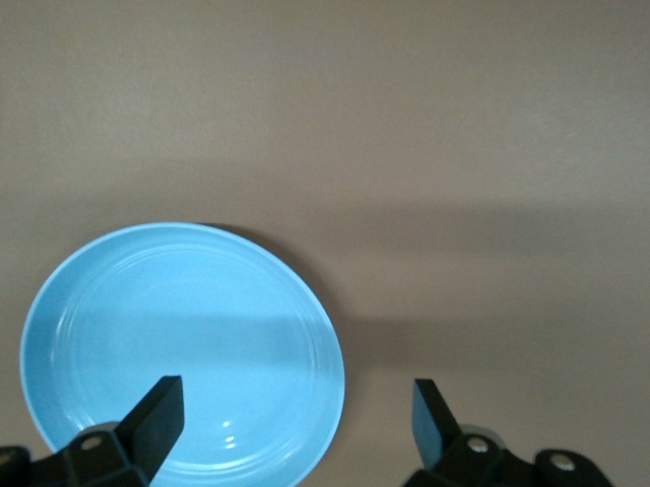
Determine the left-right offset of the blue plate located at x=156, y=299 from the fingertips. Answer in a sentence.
The TCP must translate sideways to align with the blue plate located at x=156, y=299, by 9.7cm left.
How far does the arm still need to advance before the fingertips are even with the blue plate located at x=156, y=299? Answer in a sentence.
Counting only the direction the gripper points, the blue plate located at x=156, y=299 is ahead of the jaw tips by 8.8cm.
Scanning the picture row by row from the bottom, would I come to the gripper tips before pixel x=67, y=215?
Yes.
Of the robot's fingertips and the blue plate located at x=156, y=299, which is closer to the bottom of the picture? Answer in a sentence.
The robot's fingertips are closer to the bottom edge than the blue plate located at x=156, y=299.
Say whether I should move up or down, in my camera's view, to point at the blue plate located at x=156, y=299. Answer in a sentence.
To be aimed dead at the blue plate located at x=156, y=299, I should move in my camera view up.
